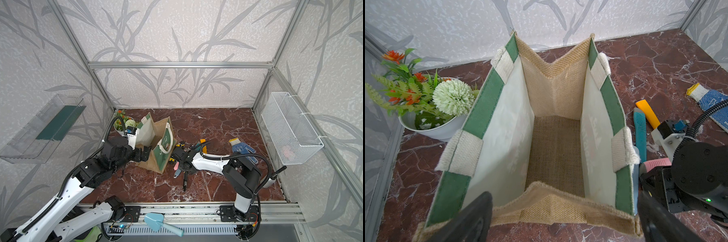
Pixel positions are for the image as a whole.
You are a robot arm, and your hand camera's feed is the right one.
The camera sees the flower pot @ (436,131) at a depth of 27.5 centimeters.
